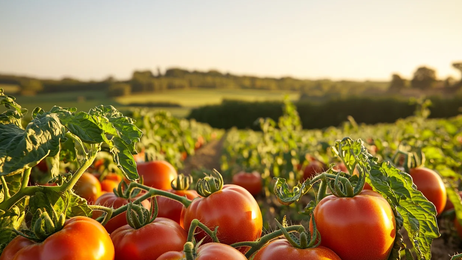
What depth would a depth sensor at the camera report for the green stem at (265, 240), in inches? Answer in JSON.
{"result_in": 17.0}
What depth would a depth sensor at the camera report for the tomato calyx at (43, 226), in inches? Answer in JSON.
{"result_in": 15.2}
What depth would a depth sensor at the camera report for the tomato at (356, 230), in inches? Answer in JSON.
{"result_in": 16.2}
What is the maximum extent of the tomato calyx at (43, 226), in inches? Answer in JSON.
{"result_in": 1.8}
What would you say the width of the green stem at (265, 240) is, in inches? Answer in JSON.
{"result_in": 0.3}
